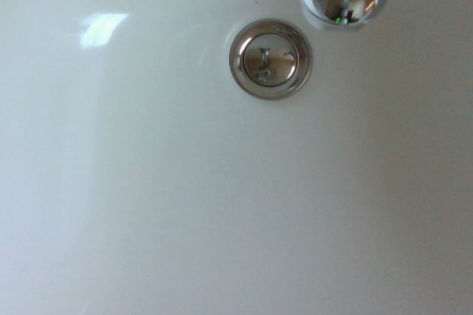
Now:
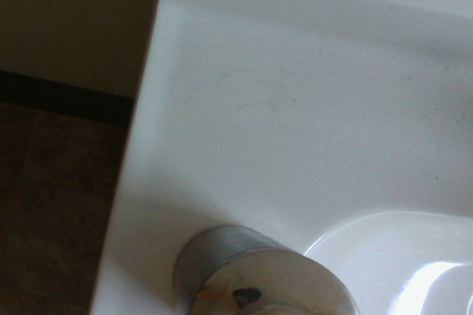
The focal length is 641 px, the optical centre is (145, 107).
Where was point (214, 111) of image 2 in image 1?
out of view
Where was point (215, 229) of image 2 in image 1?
out of view
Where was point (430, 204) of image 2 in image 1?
out of view
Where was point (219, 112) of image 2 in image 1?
out of view
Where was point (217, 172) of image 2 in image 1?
out of view
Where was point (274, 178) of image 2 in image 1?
out of view
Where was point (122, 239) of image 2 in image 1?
out of view
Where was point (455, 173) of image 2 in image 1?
out of view
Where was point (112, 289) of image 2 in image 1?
out of view
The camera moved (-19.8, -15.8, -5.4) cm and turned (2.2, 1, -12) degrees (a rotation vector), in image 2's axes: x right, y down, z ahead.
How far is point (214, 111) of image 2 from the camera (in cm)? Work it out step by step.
Match in image 1: out of view, so can't triangulate
Estimated depth: about 37.0 cm
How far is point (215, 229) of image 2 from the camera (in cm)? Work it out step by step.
Match in image 1: out of view, so can't triangulate
Estimated depth: about 35.1 cm
